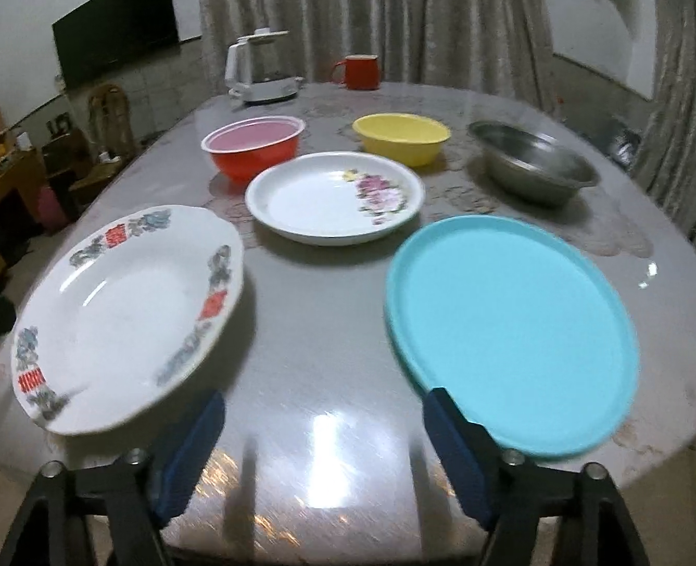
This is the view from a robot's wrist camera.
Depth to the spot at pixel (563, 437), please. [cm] Around 13.2 cm.
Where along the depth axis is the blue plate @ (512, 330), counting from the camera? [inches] It's about 7.3 in away.
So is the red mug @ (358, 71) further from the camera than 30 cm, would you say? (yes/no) Yes.
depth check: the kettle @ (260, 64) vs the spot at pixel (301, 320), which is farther The kettle @ (260, 64) is further away.
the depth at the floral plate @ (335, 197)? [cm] Roughly 29.1 cm.
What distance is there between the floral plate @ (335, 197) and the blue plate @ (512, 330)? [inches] Around 7.5 in.
